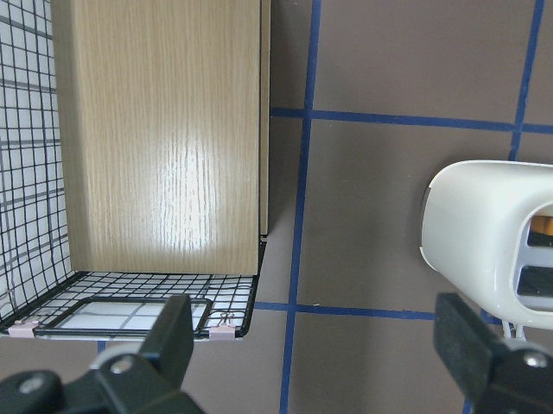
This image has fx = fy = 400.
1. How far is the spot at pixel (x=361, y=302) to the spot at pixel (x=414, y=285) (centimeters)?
6.7 centimeters
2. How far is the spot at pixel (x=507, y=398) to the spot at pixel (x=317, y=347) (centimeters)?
42.5 centimeters
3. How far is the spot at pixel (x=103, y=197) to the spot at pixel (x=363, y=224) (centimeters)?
29.2 centimeters
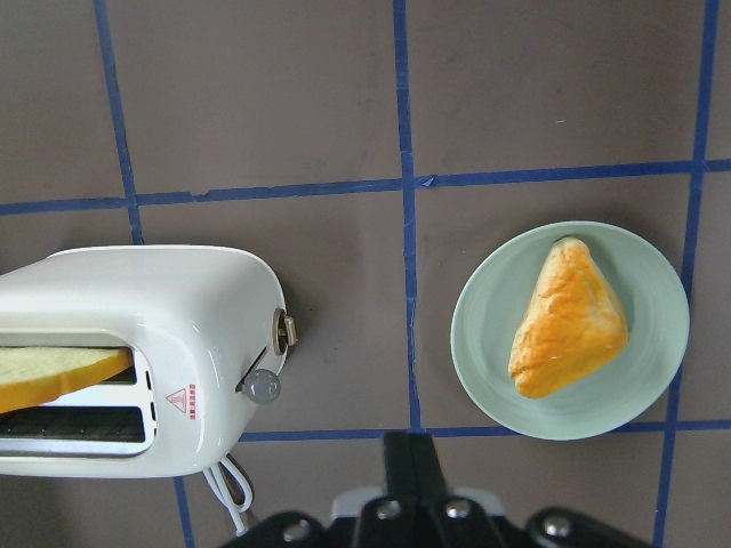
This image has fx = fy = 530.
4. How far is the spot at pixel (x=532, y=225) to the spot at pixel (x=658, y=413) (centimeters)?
21.7 centimeters
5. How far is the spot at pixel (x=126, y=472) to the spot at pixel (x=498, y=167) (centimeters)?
35.8 centimeters
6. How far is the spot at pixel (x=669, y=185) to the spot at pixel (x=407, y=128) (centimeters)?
22.2 centimeters
